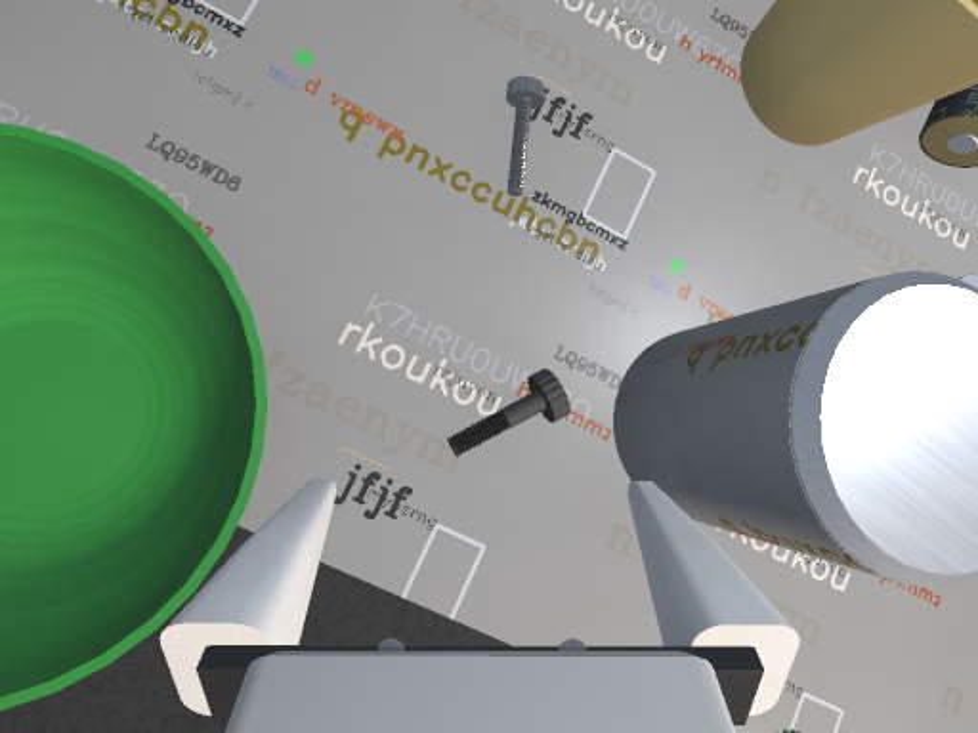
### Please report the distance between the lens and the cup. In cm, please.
roughly 21.2 centimetres

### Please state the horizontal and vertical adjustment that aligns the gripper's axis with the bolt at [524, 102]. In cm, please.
right: 1.6 centimetres, up: 9.1 centimetres

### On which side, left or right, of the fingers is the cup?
right

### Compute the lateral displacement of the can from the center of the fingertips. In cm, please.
right: 7.5 centimetres

